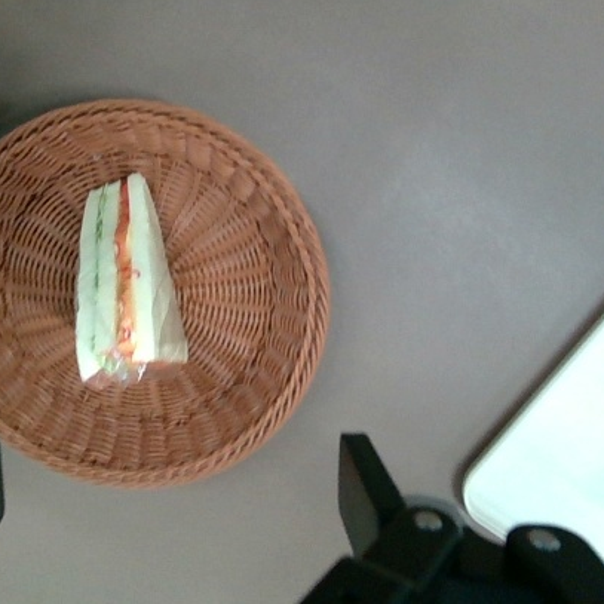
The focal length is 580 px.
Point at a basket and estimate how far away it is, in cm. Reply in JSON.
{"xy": [260, 380], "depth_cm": 46.1}
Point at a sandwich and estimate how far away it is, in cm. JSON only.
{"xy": [126, 282], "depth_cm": 37.0}
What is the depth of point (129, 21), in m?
0.43
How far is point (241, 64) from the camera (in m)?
0.44
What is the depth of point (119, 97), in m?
0.44
